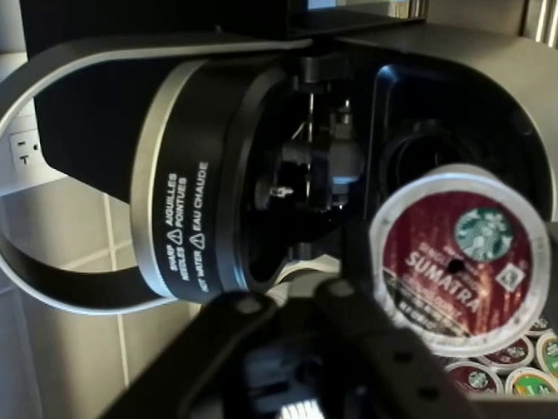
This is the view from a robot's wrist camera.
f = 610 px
1. Does the creamer cup near [455, 287] fall at a range of less than 220 mm from the camera? Answer in JSON.
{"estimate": true}
2. How far back from the lens is the dark pod well near [416, 150] in millimetres? Roughly is fine. Answer in JSON.
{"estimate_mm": 291}
3. how much behind the spot at [387, 368] is the spot at [208, 74]
Report lengths in millimetres. Roughly is fine. Answer in JSON.
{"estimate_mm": 156}
